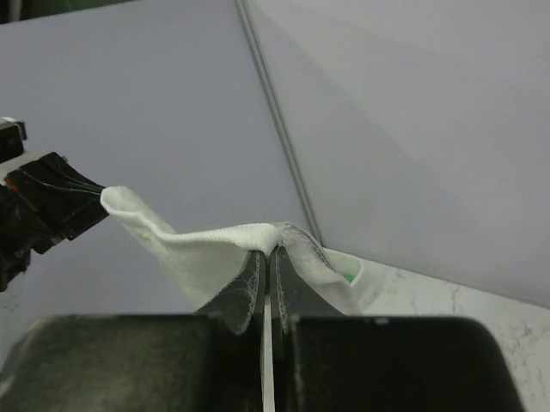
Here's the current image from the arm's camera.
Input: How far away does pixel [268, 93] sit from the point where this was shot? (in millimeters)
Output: around 1069 mm
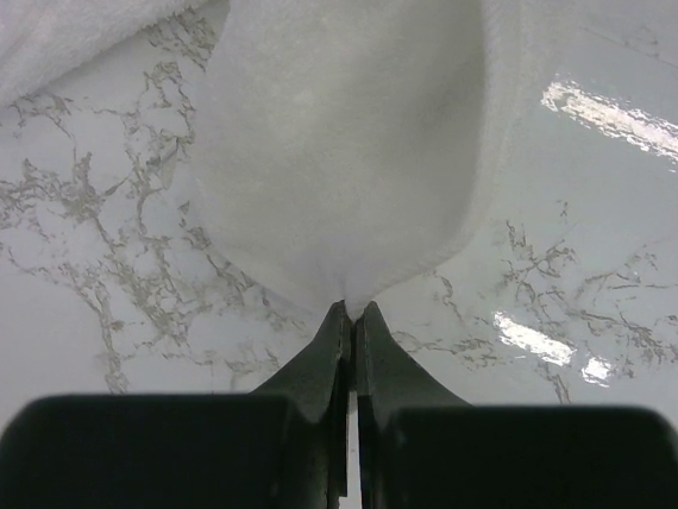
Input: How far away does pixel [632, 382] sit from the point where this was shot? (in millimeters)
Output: around 187 mm
